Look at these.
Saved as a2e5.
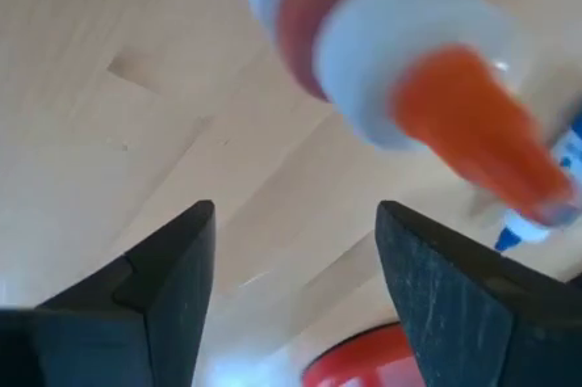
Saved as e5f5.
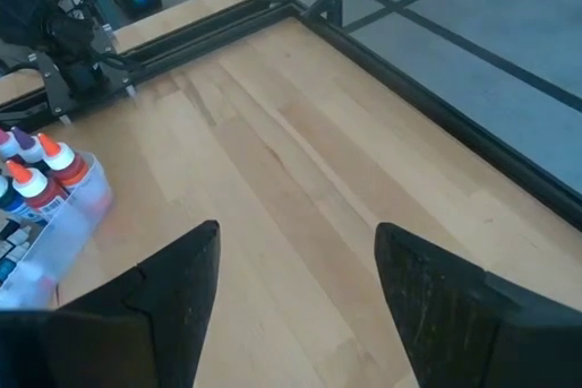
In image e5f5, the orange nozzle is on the left.
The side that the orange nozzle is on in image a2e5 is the right.
